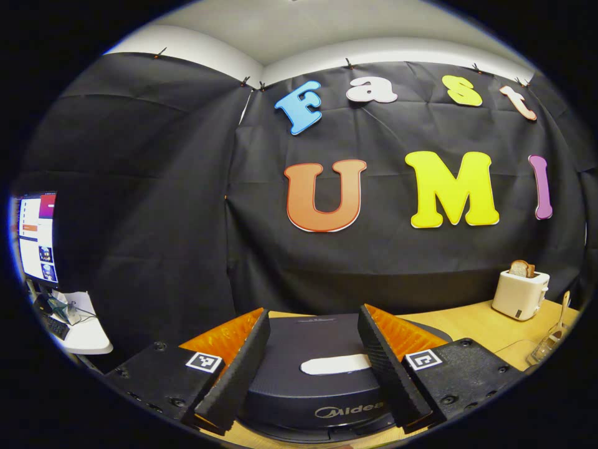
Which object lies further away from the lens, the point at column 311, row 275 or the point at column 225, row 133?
The point at column 225, row 133
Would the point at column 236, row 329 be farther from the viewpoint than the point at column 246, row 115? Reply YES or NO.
NO
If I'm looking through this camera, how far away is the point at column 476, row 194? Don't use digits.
Four hundred twenty-nine millimetres
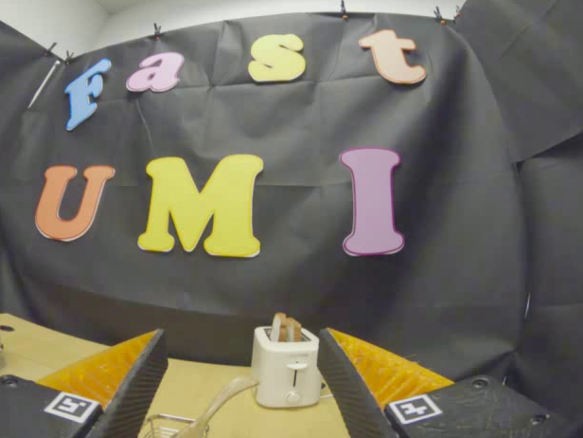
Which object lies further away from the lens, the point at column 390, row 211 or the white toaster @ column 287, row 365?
The point at column 390, row 211
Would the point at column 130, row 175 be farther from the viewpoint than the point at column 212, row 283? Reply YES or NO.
YES
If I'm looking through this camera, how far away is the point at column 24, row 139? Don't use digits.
Nine hundred eighty millimetres
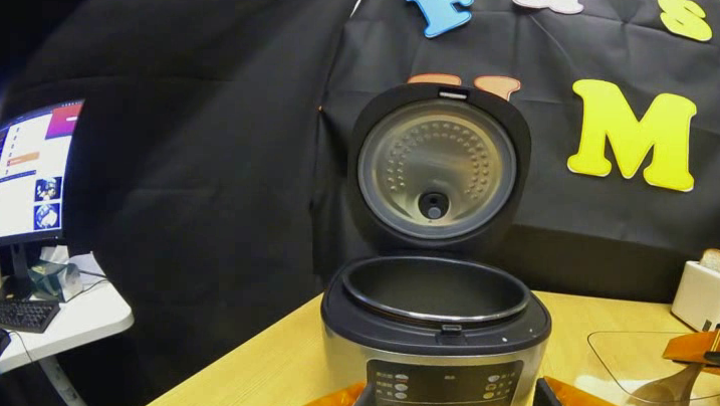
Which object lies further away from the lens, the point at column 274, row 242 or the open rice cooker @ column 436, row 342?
The point at column 274, row 242
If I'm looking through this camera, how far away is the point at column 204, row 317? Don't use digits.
Seven hundred fifty-five millimetres
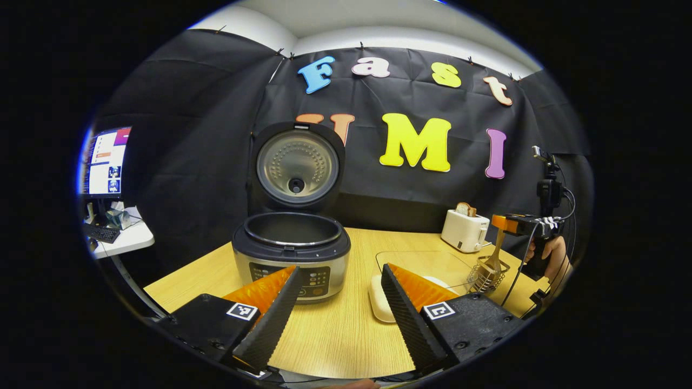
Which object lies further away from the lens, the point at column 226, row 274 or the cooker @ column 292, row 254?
The point at column 226, row 274
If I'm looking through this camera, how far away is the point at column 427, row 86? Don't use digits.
Six hundred thirty-five millimetres
